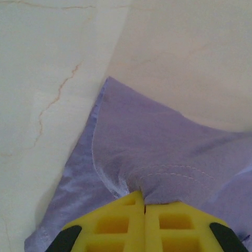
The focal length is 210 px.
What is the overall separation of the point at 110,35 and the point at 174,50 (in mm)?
75

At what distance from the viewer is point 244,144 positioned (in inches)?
9.61

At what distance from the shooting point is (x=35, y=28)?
8.56 inches

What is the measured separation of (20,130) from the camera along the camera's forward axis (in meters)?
0.211

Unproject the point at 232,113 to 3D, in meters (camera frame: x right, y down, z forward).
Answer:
(0.133, -0.015, 0.247)

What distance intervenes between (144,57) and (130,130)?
0.085m

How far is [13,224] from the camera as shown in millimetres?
206

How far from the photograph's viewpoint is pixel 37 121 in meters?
0.213

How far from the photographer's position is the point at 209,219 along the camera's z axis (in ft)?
0.211

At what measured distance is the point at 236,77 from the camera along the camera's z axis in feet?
0.819

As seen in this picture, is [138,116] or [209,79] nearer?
[138,116]

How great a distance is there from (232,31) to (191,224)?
267 millimetres

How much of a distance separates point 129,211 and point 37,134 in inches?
6.60

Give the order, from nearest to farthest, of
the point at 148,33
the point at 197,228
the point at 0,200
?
the point at 197,228, the point at 0,200, the point at 148,33

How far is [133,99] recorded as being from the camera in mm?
227

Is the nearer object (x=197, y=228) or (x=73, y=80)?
(x=197, y=228)

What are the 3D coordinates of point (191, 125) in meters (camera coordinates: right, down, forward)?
(0.075, 0.000, 0.233)
